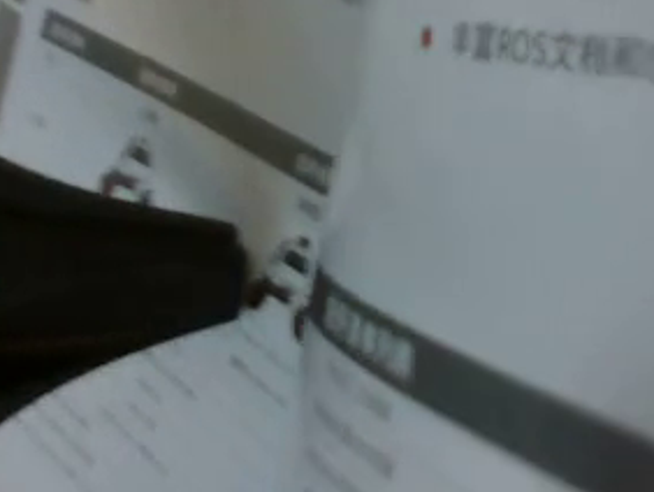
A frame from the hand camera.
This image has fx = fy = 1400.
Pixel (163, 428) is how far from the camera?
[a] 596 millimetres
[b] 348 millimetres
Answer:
[b] 348 millimetres
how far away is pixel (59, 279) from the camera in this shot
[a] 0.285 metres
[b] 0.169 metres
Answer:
[a] 0.285 metres
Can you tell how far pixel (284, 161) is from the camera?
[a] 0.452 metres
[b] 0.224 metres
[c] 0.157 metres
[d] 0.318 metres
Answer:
[d] 0.318 metres
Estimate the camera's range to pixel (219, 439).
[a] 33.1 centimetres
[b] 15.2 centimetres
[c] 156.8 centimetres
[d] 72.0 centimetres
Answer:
[a] 33.1 centimetres
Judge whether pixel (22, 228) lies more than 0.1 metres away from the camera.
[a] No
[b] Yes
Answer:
[b] Yes
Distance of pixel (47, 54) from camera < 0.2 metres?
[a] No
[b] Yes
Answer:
[a] No
